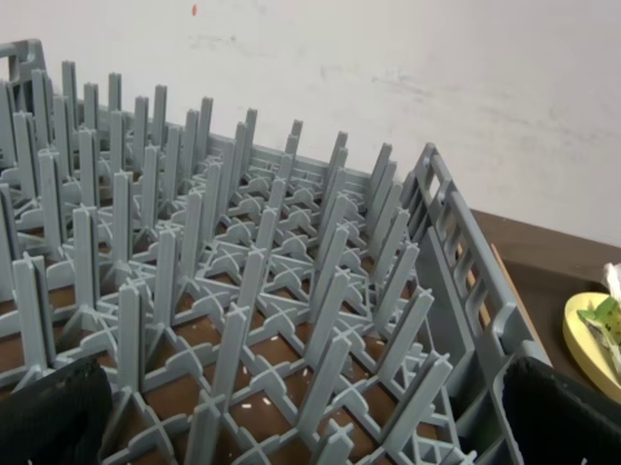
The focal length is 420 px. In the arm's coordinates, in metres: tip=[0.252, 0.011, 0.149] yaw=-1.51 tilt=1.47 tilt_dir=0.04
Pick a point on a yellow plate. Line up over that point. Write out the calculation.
Yellow plate: at (585, 348)
Going straight down, the gripper lands: below the picture
Offset right in the picture ≈ 0.304 m
Offset up in the picture ≈ 0.207 m
Picture right, in the arm's axes = (cos(yaw), sin(yaw)) = (cos(-1.51), sin(-1.51)) = (0.061, -0.998)
Picture up, in the arm's axes = (-sin(yaw), cos(yaw)) = (0.998, 0.061)
Move = offset right * picture right + offset up * picture up = 0.304 * (0.061, -0.998) + 0.207 * (0.998, 0.061) = (0.225, -0.291) m
New position = tip + move = (0.252, 0.011) + (0.225, -0.291) = (0.477, -0.280) m
Length of the move = sqrt(0.225^2 + (-0.291)^2) = 0.368 m
Lined up before the move (within 0.02 m)? 0.368 >= 0.02, so no
